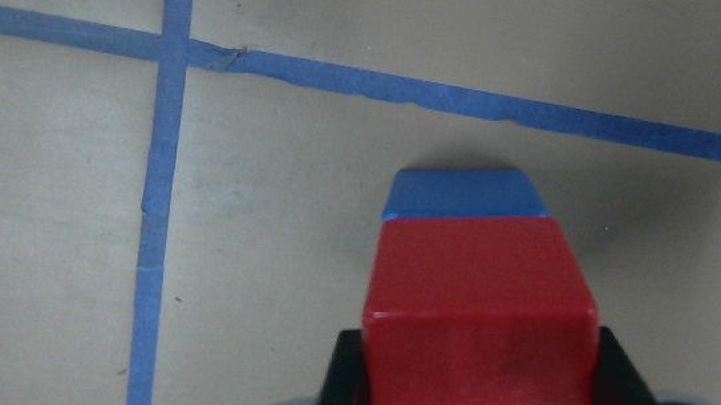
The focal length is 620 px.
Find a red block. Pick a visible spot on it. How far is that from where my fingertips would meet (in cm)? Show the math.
Where the fingertips would meet: at (473, 361), depth ≈ 16.0 cm
Red block: at (482, 328), depth ≈ 13.6 cm
Forward = object depth - fingertip depth = 13.6 - 16.0 = -2.4 cm
Right of the fingertips ≈ 0.0 cm
Down from the fingertips ≈ -1.6 cm
Distance = sqrt(forward^2 + right^2 + down^2) = sqrt((-2.4)^2 + 0.0^2 + (-1.6)^2) = 2.9 cm
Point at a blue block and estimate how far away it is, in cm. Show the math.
Position in the image: (422, 193)
Edge pixels: (389, 195), (535, 191)
Apparent span = sqrt((535 - 389)^2 + (195 - 191)^2) = 146 px
Physical span ≈ 4.7 cm
Depth = focal length * physical span / apparent span = 620 * 4.7 / 146 = 20.0 cm
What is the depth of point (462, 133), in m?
0.22
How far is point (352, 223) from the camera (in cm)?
23.0
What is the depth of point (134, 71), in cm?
22.1
